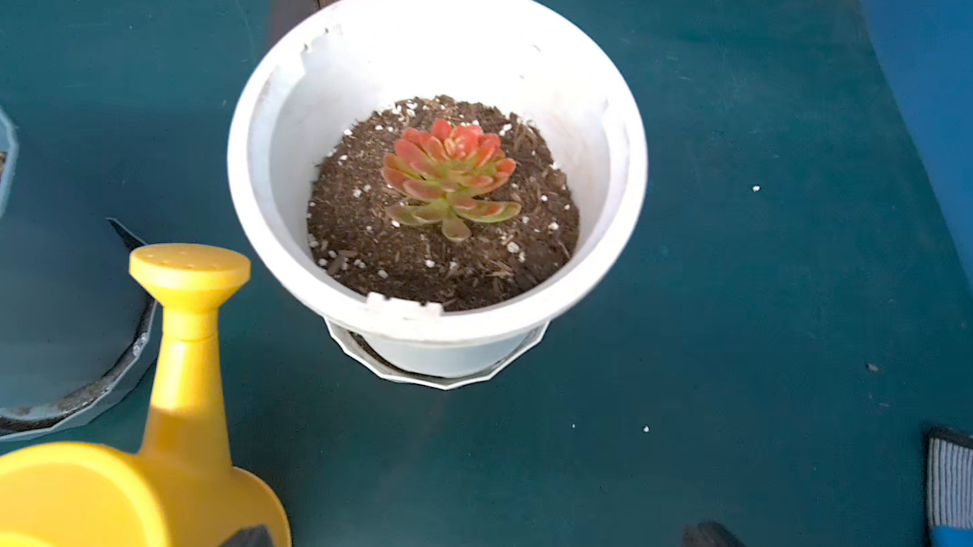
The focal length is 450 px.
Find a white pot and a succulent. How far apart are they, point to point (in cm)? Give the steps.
White pot: pixel (420, 37), depth ~ 23.6 cm
Succulent: pixel (447, 166), depth ~ 21.5 cm
Offset in the image plane ~ 7.0 cm
Depth offset = 23.6 - 21.5 = 2.1 cm
Distance = sqrt(offset in the image plane**2 + depth offset**2) = sqrt(7.0**2 + 2.1**2) = 7.3 cm
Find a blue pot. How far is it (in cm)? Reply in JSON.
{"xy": [21, 326], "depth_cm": 21.3}
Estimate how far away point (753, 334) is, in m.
0.327
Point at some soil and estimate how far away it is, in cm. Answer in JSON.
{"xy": [397, 262], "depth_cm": 21.5}
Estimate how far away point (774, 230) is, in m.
0.361
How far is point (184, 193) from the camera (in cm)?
34.3
